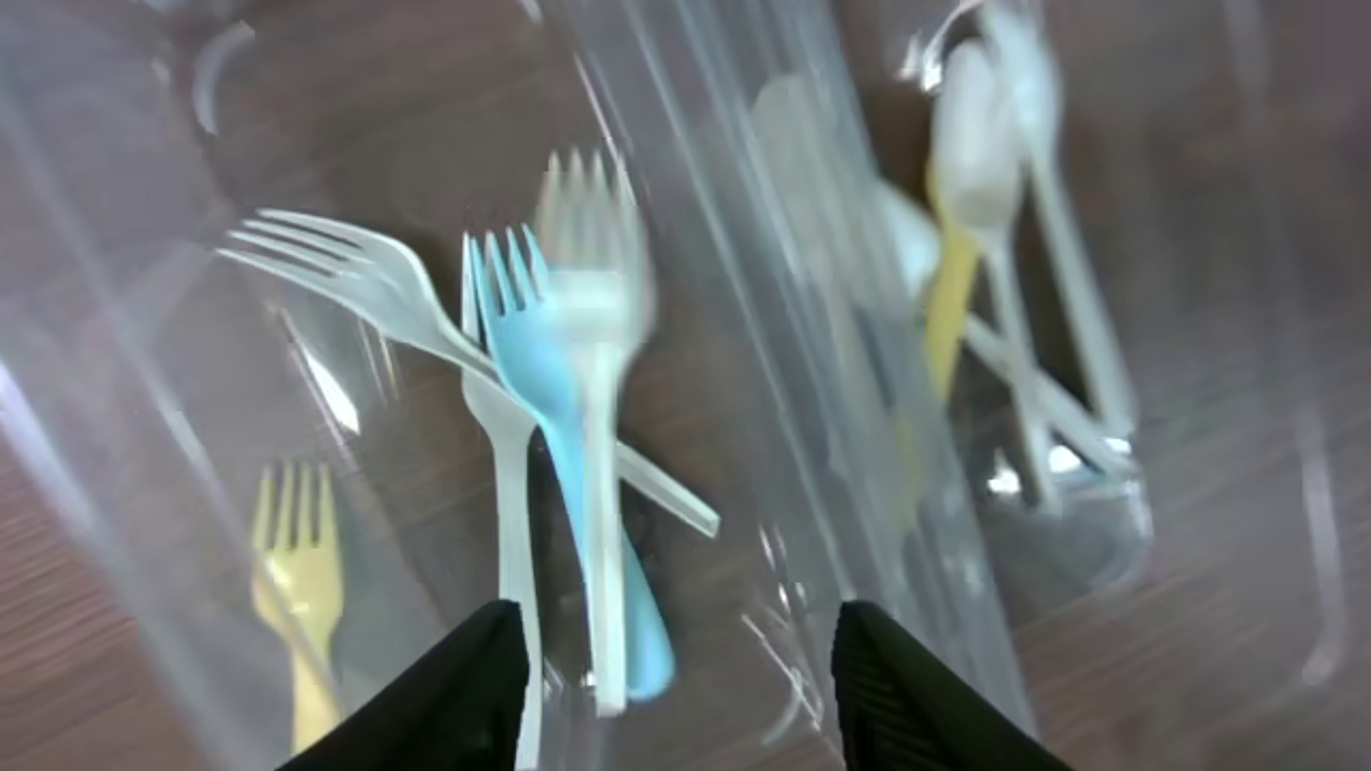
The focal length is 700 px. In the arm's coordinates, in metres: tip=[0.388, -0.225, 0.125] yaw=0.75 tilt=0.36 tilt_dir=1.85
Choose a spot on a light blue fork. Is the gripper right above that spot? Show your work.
Light blue fork: at (562, 418)
Spot straight below the gripper: (614, 437)
Gap right in the picture: about -0.017 m
Gap up in the picture: about 0.007 m
Picture right, in the arm's axes = (cos(yaw), sin(yaw)) = (cos(0.75), sin(0.75)) = (0.732, 0.682)
Picture up, in the arm's axes = (-sin(yaw), cos(yaw)) = (-0.682, 0.732)
Move = gap right * picture right + gap up * picture up = -0.017 * (0.732, 0.682) + 0.007 * (-0.682, 0.732) = (-0.017, -0.006) m
Target = tip + move = (0.388, -0.225) + (-0.017, -0.006) = (0.371, -0.231) m
Length of the move = sqrt((-0.017)^2 + (-0.006)^2) = 0.018 m
Lined up (within 0.02 m)? 0.018 < 0.02, so yes
